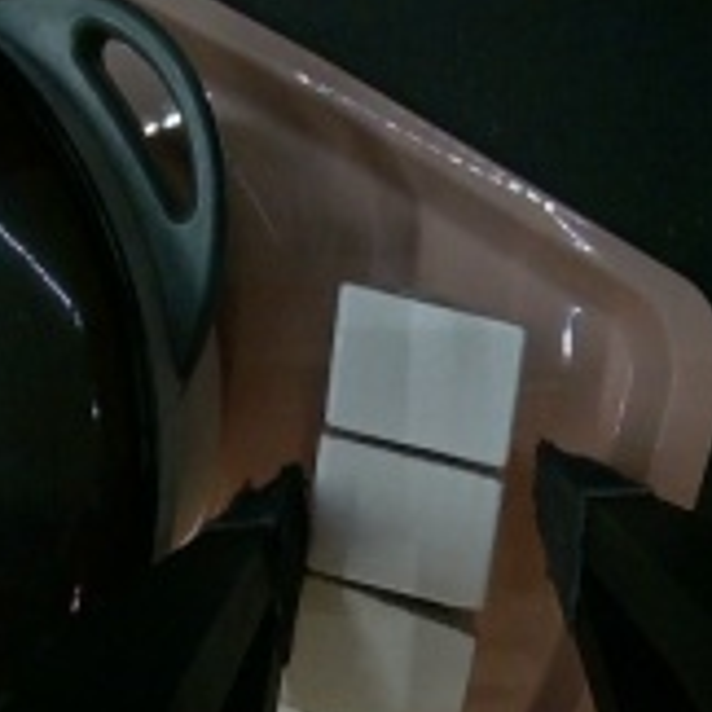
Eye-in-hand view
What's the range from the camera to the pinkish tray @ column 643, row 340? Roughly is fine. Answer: Estimated at 16 centimetres.
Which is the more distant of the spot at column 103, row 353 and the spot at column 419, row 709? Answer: The spot at column 419, row 709 is further away.
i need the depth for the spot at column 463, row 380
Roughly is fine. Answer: Roughly 13 centimetres from the viewpoint.
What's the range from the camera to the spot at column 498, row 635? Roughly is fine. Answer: Looks like 17 centimetres.
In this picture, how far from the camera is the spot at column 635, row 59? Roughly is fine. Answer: It's about 16 centimetres away.
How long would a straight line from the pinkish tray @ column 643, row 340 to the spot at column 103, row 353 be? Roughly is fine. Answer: Approximately 12 centimetres.
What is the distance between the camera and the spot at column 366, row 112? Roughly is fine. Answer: The camera is 16 centimetres from the spot at column 366, row 112.
